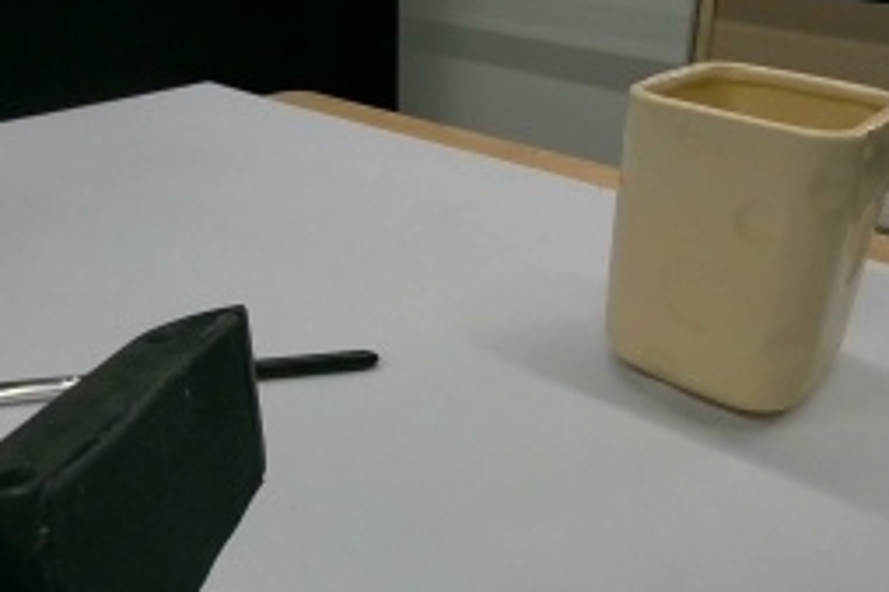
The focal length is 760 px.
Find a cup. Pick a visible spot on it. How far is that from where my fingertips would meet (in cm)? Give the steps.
Where the fingertips would meet: at (605, 331), depth ≈ 11.2 cm
Cup: at (750, 229), depth ≈ 24.2 cm
Forward = object depth − fingertip depth = 24.2 − 11.2 = 13.0 cm
Right of the fingertips ≈ 5.7 cm
Down from the fingertips ≈ -2.5 cm
Distance = √(forward² + right² + down²) = √(13.0² + 5.7² + (-2.5)²) = 14.4 cm
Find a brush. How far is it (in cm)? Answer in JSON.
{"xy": [316, 366], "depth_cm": 28.8}
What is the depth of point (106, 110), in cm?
59.4
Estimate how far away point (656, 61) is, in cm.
152.2
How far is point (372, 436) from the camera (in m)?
0.26
